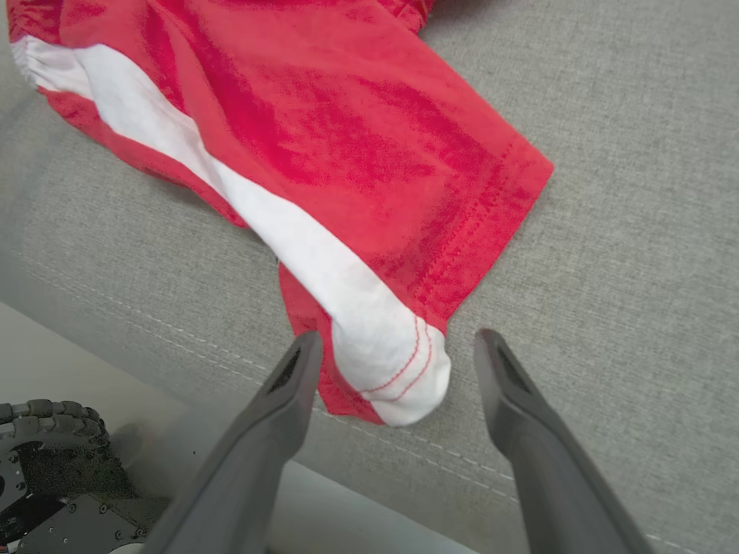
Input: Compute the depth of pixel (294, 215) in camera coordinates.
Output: ~13.7 cm
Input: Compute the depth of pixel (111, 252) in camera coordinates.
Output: ~18.1 cm
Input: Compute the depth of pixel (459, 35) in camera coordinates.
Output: ~18.7 cm
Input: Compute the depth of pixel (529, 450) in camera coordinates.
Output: ~6.7 cm
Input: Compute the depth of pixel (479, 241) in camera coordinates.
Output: ~13.7 cm
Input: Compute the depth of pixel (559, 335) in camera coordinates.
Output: ~12.7 cm
